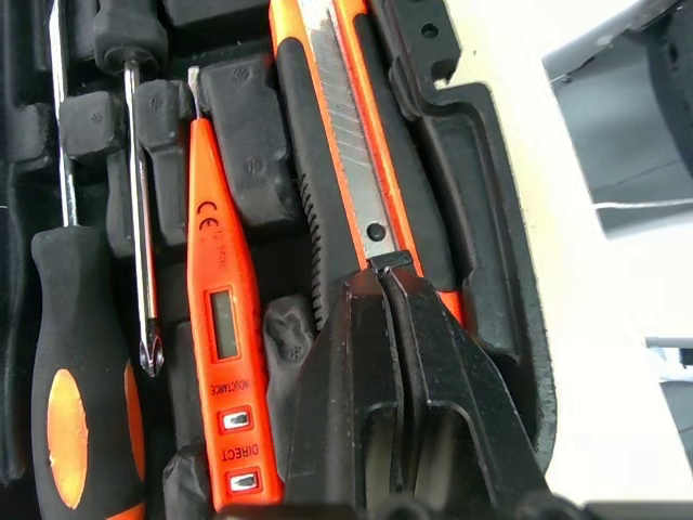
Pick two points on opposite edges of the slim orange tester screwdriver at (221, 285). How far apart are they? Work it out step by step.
Actual span: about 1.7 cm
Opposite edges: (189, 290), (254, 282)
Span in the image = sqrt((254 - 189)^2 + (290 - 282)^2) = 65 px
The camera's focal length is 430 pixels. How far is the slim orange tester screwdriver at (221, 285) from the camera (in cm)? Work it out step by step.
Distance from the camera = focal length * actual span / span in the image = 430 * 1.7 / 65 = 11.2 cm
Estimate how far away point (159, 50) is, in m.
0.131
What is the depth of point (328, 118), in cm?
11.5
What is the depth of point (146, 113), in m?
0.121
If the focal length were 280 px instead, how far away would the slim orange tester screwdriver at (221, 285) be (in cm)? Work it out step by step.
Distance from the camera = focal length * actual span / span in the image = 280 * 1.7 / 65 = 7.3 cm
